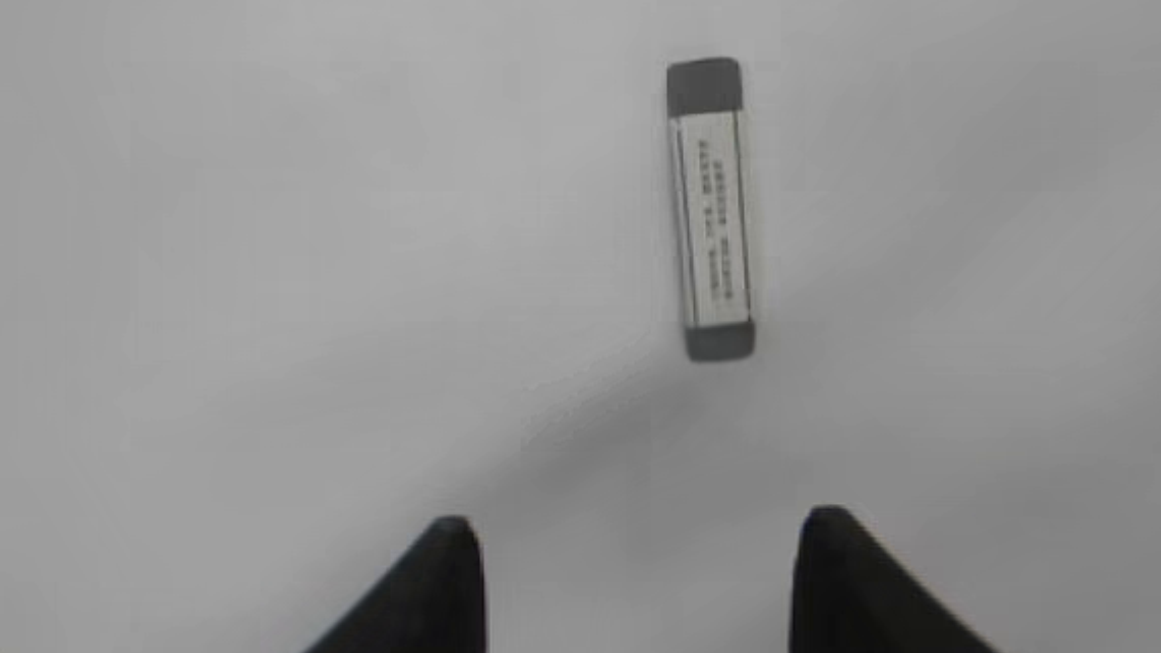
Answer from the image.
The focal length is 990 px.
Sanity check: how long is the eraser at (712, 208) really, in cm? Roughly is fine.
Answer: Approx. 6 centimeters
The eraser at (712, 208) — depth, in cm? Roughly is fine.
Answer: Approx. 21 centimeters
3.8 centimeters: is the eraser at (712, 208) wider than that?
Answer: No
